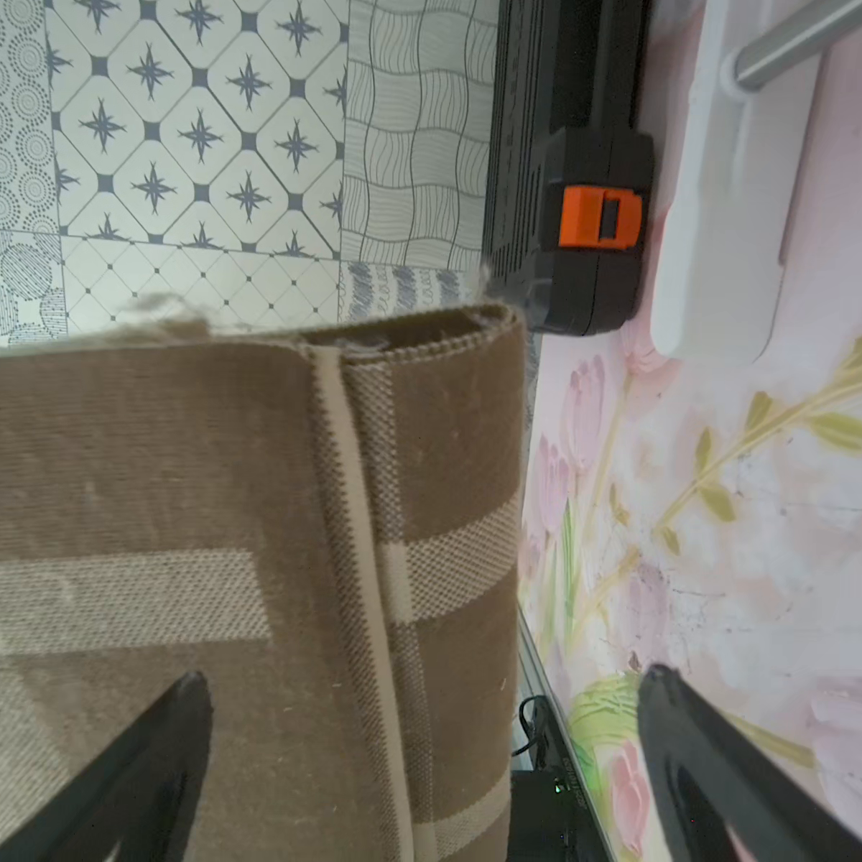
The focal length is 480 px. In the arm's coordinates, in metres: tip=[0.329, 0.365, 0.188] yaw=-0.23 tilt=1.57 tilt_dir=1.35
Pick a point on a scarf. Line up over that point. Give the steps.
Scarf: pixel (110, 484)
Where the gripper would land: right of the picture
Error right in the picture ~ 0.010 m, ignoring height (the point only appears left of the landing spot because of the viewpoint)
Error up in the picture ~ 0.041 m
Picture right, in the arm's axes = (cos(yaw), sin(yaw)) = (cos(-0.23), sin(-0.23)) = (0.974, -0.228)
Picture up, in the arm's axes = (-sin(yaw), cos(yaw)) = (0.228, 0.974)
Move = error right * picture right + error up * picture up = 0.010 * (0.974, -0.228) + 0.041 * (0.228, 0.974) = (0.019, 0.038) m
Goal = tip + move = (0.329, 0.365) + (0.019, 0.038) = (0.348, 0.403) m
Distance to move = sqrt(0.019**2 + 0.038**2) = 0.042 m
Lined up before the move (within 0.02 m)? 0.042 >= 0.02, so no
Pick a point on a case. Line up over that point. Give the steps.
Case: pixel (573, 186)
Where the gripper would land: right of the picture
Error right in the picture ~ 0.085 m, ignoring height (the point only appears left of the landing spot because of the viewpoint)
Error up in the picture ~ 0.309 m
Picture right, in the arm's axes = (cos(yaw), sin(yaw)) = (cos(-0.23), sin(-0.23)) = (0.974, -0.228)
Picture up, in the arm's axes = (-sin(yaw), cos(yaw)) = (0.228, 0.974)
Move = error right * picture right + error up * picture up = 0.085 * (0.974, -0.228) + 0.309 * (0.228, 0.974) = (0.153, 0.282) m
Goal = tip + move = (0.329, 0.365) + (0.153, 0.282) = (0.482, 0.647) m
Distance to move = sqrt(0.153**2 + 0.282**2) = 0.321 m
Lined up before the move (within 0.02 m)? 0.321 >= 0.02, so no
